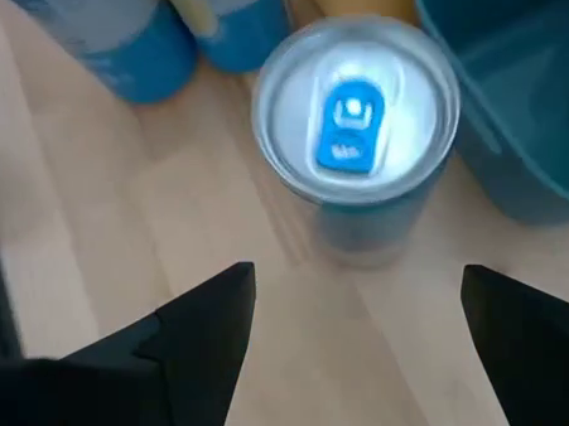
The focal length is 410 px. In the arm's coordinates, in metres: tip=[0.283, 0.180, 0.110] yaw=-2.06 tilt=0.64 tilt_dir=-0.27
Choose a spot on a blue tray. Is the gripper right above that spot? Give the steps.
Blue tray: at (520, 34)
Where the gripper would land: (375, 295)
Offset right in the picture ≈ 0.094 m
Offset up in the picture ≈ 0.154 m
Picture right, in the arm's axes = (cos(yaw), sin(yaw)) = (cos(-2.06), sin(-2.06)) = (-0.470, -0.883)
Picture up, in the arm's axes = (-sin(yaw), cos(yaw)) = (0.883, -0.470)
Move = offset right × picture right + offset up × picture up = 0.094 × (-0.470, -0.883) + 0.154 × (0.883, -0.470) = (0.092, -0.155) m
New position = tip + move = (0.283, 0.180) + (0.092, -0.155) = (0.375, 0.025) m
Distance to move = √(0.092² + (-0.155)²) = 0.180 m
Lined up (within 0.02 m)? 0.180 ≥ 0.02, so no
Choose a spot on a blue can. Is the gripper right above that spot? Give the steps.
Blue can: at (232, 9)
Where the gripper would land: (375, 295)
Offset right in the picture ≈ -0.066 m
Offset up in the picture ≈ 0.141 m
Picture right, in the arm's axes = (cos(yaw), sin(yaw)) = (cos(-2.06), sin(-2.06)) = (-0.470, -0.883)
Picture up, in the arm's axes = (-sin(yaw), cos(yaw)) = (0.883, -0.470)
Move = offset right × picture right + offset up × picture up = -0.066 × (-0.470, -0.883) + 0.141 × (0.883, -0.470) = (0.156, -0.008) m
New position = tip + move = (0.283, 0.180) + (0.156, -0.008) = (0.439, 0.172) m
Distance to move = √(0.156² + (-0.008)²) = 0.156 m
Lined up (within 0.02 m)? 0.156 ≥ 0.02, so no
